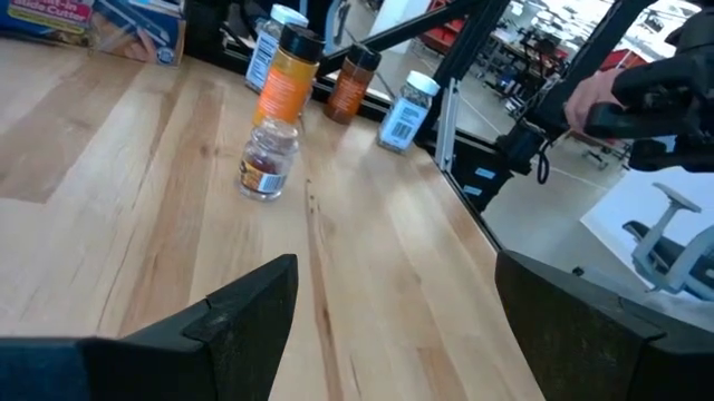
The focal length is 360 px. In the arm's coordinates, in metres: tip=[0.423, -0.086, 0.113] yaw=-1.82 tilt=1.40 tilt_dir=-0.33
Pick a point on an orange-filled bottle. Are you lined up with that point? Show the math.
Orange-filled bottle: pixel (298, 55)
Going straight down, the gripper lands: below the image
Error right in the image ~ -0.072 m
Error up in the image ~ 0.303 m
Image right, in the arm's axes = (cos(yaw), sin(yaw)) = (cos(-1.82), sin(-1.82)) = (-0.247, -0.969)
Image up, in the arm's axes = (-sin(yaw), cos(yaw)) = (0.969, -0.247)
Move = error right * image right + error up * image up = -0.072 * (-0.247, -0.969) + 0.303 * (0.969, -0.247) = (0.311, -0.005) m
New position = tip + move = (0.423, -0.086) + (0.311, -0.005) = (0.734, -0.091) m
Length of the move = sqrt(0.311**2 + (-0.005)**2) = 0.311 m
Lined up (within 0.02 m)? 0.311 >= 0.02, so no
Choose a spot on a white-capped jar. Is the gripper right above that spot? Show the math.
White-capped jar: pixel (405, 117)
Going straight down, the gripper lands: below the image
Error right in the image ~ 0.079 m
Error up in the image ~ 0.396 m
Image right, in the arm's axes = (cos(yaw), sin(yaw)) = (cos(-1.82), sin(-1.82)) = (-0.247, -0.969)
Image up, in the arm's axes = (-sin(yaw), cos(yaw)) = (0.969, -0.247)
Move = error right * image right + error up * image up = 0.079 * (-0.247, -0.969) + 0.396 * (0.969, -0.247) = (0.364, -0.174) m
New position = tip + move = (0.423, -0.086) + (0.364, -0.174) = (0.787, -0.260) m
Length of the move = sqrt(0.364**2 + (-0.174)**2) = 0.403 m
Lined up (within 0.02 m)? 0.403 >= 0.02, so no
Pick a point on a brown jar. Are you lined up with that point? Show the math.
Brown jar: pixel (360, 65)
Going straight down, the gripper lands: below the image
Error right in the image ~ -0.002 m
Error up in the image ~ 0.421 m
Image right, in the arm's axes = (cos(yaw), sin(yaw)) = (cos(-1.82), sin(-1.82)) = (-0.247, -0.969)
Image up, in the arm's axes = (-sin(yaw), cos(yaw)) = (0.969, -0.247)
Move = error right * image right + error up * image up = -0.002 * (-0.247, -0.969) + 0.421 * (0.969, -0.247) = (0.408, -0.102) m
New position = tip + move = (0.423, -0.086) + (0.408, -0.102) = (0.831, -0.188) m
Length of the move = sqrt(0.408**2 + (-0.102)**2) = 0.421 m
Lined up (within 0.02 m)? 0.421 >= 0.02, so no
